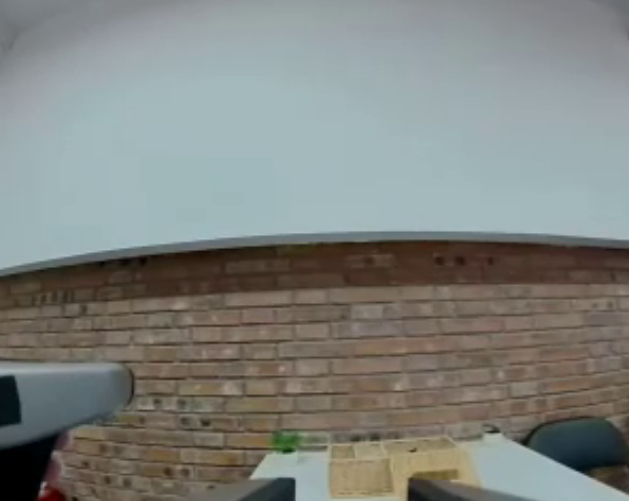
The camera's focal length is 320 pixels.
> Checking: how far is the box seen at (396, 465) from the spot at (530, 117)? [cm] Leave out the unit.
124.4
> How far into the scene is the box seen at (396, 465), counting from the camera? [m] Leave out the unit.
0.525
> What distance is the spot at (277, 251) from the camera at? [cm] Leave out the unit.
109.7
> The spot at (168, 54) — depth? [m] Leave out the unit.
1.233
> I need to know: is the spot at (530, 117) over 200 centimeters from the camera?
No
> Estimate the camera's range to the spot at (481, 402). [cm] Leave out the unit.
87.5
